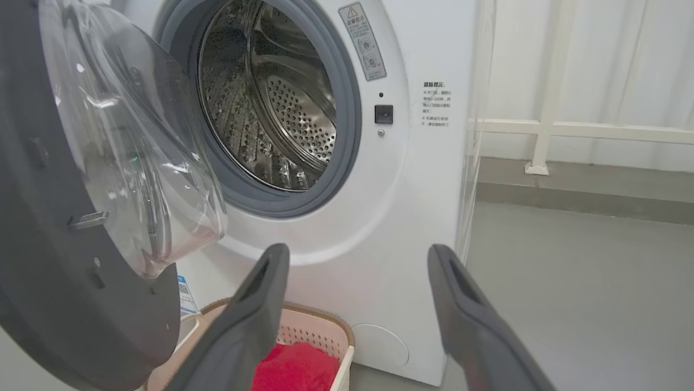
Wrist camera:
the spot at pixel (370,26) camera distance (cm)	39.4
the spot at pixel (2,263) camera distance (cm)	18.3
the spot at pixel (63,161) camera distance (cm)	22.3
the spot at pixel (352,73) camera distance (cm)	42.4
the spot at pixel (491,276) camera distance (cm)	84.4
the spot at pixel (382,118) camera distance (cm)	42.9
